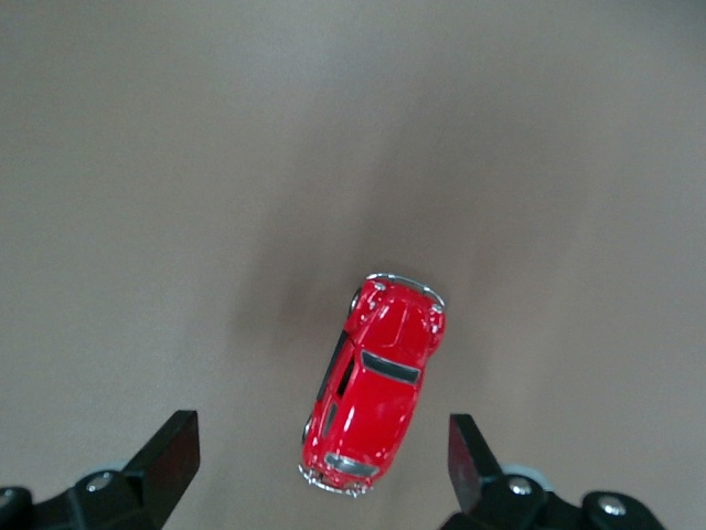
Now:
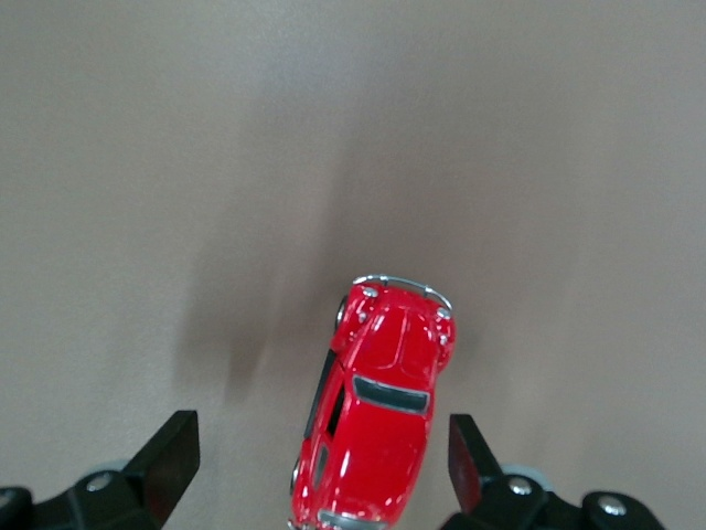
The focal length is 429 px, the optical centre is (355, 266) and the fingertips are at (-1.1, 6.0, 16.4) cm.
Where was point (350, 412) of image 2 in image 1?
[357, 378]
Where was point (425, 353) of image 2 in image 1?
[419, 339]
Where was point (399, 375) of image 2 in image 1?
[398, 354]
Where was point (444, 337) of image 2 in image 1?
[435, 327]
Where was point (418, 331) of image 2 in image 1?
[415, 321]
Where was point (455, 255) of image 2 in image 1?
[453, 260]
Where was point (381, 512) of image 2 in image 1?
[372, 462]
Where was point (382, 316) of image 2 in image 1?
[387, 306]
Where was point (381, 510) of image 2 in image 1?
[372, 460]
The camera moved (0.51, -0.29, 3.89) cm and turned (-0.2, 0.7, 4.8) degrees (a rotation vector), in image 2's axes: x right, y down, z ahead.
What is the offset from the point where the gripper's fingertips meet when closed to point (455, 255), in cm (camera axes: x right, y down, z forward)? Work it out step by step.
In image 1: (453, 260)
Lens distortion: small
Without the rotation = (453, 260) rotated by (0.2, -0.7, -4.8) degrees = (447, 251)
Shift in x = 447 - 455 = -8 px, too small to triangulate
Depth by eye ≈ 18.4 cm
Right of the camera = (x - centre x) × depth / focal length = (455 - 355) × 18.4 / 429 = 4.3 cm
Down from the camera = (y - centre y) × depth / focal length = (255 - 266) × 18.4 / 429 = -0.5 cm
Offset = (right, down, depth) - fingertips = (4.3, -0.5, 18.4) - (-1.1, 6.0, 16.4) = (5.4, -6.5, 2.0) cm
Between the fingers? no
